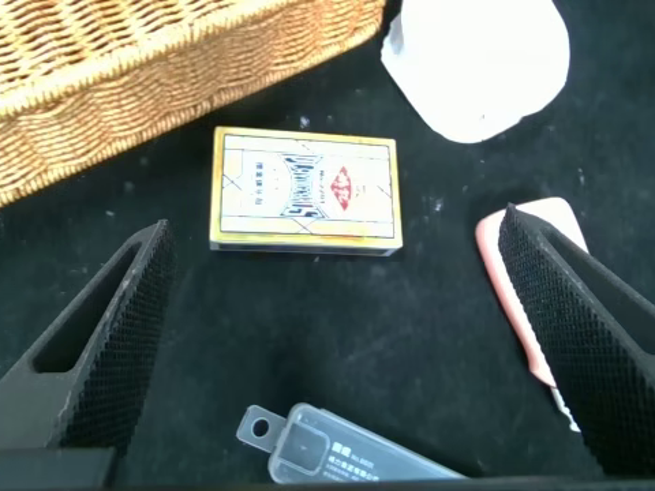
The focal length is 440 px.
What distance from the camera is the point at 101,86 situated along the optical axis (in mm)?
177

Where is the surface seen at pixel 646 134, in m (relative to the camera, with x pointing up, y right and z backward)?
(0.073, 0.208, -0.298)

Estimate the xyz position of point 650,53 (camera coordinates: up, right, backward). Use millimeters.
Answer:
(134, 225, -318)

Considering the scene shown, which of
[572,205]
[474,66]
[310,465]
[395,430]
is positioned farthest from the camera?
[572,205]

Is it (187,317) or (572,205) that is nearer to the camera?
(187,317)

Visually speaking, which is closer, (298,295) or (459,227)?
(298,295)

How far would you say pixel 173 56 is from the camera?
0.613 ft

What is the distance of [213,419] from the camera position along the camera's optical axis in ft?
0.664

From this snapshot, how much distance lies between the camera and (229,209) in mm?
213

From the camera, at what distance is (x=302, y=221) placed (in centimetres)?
21.8

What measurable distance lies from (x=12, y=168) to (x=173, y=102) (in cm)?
7.9

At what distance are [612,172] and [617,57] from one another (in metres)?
0.090

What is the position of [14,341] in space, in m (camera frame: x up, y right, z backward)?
(-0.044, -0.144, -0.193)

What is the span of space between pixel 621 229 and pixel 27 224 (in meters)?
0.331

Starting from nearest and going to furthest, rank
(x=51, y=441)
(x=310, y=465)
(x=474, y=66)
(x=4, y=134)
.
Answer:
(x=51, y=441) → (x=4, y=134) → (x=310, y=465) → (x=474, y=66)

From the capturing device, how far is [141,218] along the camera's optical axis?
0.220 m

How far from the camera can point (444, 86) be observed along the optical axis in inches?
9.49

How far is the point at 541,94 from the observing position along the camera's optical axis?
246mm

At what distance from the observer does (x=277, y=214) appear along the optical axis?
0.217 metres

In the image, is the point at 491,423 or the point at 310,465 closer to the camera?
the point at 310,465

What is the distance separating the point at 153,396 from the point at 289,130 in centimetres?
15.6

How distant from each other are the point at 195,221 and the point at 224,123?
0.196ft

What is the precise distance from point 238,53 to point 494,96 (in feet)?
0.449
